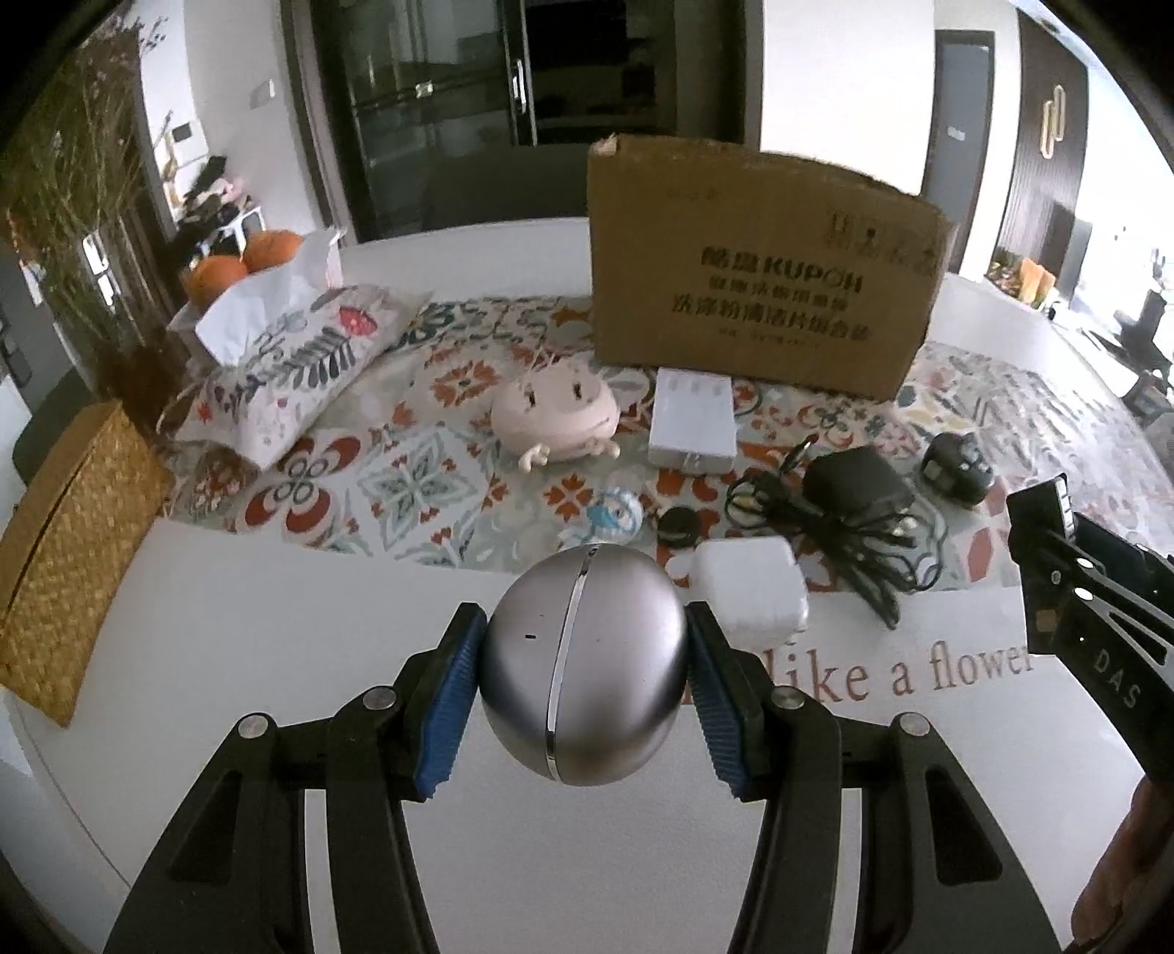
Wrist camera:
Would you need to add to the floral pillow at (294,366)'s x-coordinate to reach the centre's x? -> Yes.
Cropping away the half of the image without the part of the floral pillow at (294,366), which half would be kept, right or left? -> Left.
